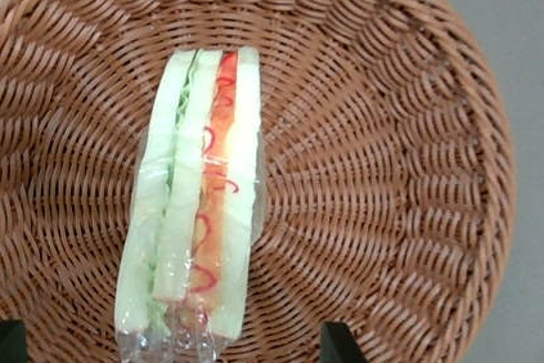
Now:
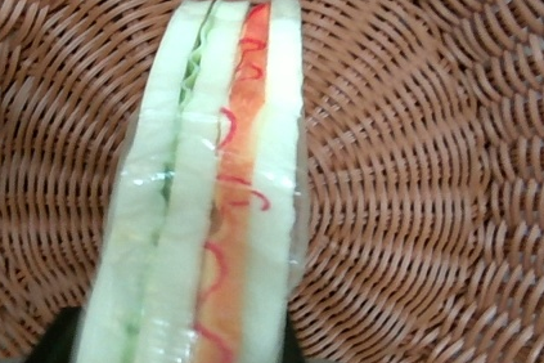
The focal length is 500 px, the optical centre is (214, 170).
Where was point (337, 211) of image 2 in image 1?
[293, 203]
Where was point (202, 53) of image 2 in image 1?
[190, 89]
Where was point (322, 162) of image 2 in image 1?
[280, 166]
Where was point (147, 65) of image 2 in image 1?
[149, 97]
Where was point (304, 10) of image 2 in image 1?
[262, 56]
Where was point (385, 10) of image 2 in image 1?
[322, 54]
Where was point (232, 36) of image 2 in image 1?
[210, 76]
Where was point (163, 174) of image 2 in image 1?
[167, 170]
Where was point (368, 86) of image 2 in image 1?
[312, 109]
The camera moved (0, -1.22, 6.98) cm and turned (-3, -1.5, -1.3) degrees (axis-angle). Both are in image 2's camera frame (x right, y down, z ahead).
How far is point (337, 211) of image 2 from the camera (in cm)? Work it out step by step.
Match in image 1: (293, 203)
Lens distortion: small
With the camera's turn undone = (293, 203) rotated by (3, 1.5, 1.3) degrees = (306, 179)
Parallax in y = 179 − 211 = -32 px
Pixels from centre = 179 − 170 = 9 px
Depth = (focal length × move down − pixels from centre × move ahead) ÷ parallax = (500 × (-1.22) − 9 × 6.98) ÷ (-32) = (-610 − 62.82) ÷ (-32) = -672.82 ÷ (-32) = 21.0 cm
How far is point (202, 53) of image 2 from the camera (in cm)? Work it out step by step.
Match in image 1: (190, 89)
Lens distortion: small
With the camera's turn undone = (190, 89) rotated by (3, 1.5, 1.3) degrees = (205, 62)
Parallax in y = 62 − 53 = 9 px, too small to triangulate
Estimated depth ≈ 16.9 cm
